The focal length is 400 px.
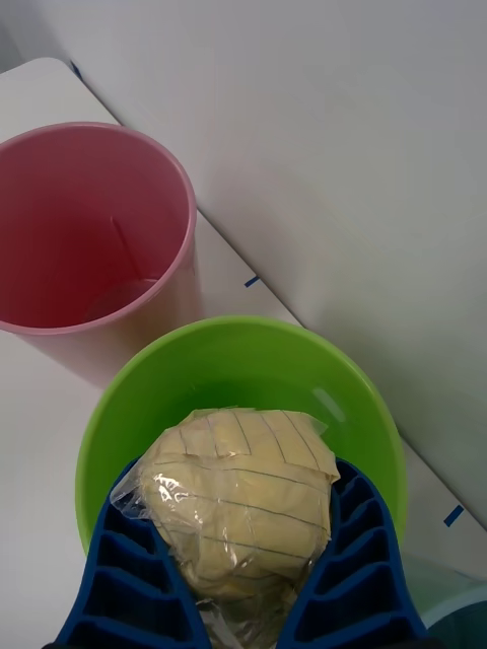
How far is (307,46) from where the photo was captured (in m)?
0.239

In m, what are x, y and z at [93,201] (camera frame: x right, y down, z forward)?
(-0.125, -0.109, 0.341)

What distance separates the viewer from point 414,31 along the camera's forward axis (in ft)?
0.605

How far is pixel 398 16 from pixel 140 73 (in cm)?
35.1

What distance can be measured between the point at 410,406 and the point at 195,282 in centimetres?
24.2

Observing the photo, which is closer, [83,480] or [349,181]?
[83,480]

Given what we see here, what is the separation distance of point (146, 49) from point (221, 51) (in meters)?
0.143

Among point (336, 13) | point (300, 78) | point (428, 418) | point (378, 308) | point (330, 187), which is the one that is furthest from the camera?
point (428, 418)

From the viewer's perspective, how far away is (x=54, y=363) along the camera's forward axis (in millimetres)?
445

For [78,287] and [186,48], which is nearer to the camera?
[186,48]

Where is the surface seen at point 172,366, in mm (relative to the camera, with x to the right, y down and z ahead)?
(-42, 25, 256)

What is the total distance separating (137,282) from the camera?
17.88 inches

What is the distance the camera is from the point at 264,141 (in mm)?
331

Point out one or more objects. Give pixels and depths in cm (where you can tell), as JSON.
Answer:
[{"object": "trash", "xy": [238, 506]}, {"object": "pink bin", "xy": [91, 233], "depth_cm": 37.3}]

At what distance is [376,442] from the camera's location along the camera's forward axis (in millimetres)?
220

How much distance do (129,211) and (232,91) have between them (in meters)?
0.133

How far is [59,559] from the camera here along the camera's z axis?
37.3 centimetres

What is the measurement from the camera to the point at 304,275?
1.333ft
